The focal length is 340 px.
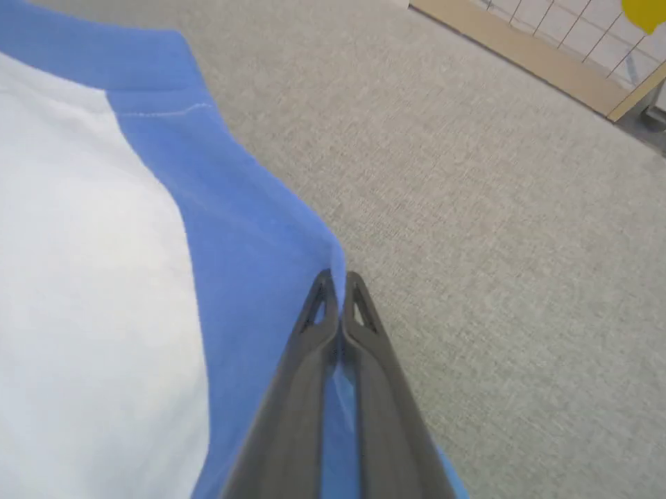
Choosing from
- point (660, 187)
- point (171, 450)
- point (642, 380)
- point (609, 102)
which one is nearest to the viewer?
point (171, 450)

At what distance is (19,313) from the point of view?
128 millimetres

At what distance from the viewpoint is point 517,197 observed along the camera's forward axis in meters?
0.169

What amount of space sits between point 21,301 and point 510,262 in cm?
20.6

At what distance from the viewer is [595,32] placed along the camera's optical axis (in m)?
0.544

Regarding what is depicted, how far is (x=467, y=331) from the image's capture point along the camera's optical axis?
0.144 m

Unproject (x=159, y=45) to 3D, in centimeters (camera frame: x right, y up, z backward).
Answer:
(-9.1, 10.8, -17.5)

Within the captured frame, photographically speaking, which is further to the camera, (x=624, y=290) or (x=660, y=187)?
(x=660, y=187)

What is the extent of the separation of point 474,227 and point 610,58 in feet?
2.098

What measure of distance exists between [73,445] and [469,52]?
274 mm

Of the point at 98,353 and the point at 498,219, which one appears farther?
the point at 498,219

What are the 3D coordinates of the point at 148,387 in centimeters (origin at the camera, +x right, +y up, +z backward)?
(-6.7, -5.0, -12.2)

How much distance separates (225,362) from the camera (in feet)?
0.409

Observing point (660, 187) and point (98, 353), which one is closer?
point (98, 353)

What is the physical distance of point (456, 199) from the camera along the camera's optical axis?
0.545 feet

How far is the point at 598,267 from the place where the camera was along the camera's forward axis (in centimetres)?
15.9

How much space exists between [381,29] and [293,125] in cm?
9.5

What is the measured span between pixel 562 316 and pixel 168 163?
0.616 ft

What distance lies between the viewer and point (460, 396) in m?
0.136

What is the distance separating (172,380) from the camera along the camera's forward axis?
0.123 metres

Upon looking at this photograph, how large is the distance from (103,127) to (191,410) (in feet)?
0.448

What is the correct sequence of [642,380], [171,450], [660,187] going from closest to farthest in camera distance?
[171,450]
[642,380]
[660,187]

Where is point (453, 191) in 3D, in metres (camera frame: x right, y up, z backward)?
(0.059, 0.028, -0.168)
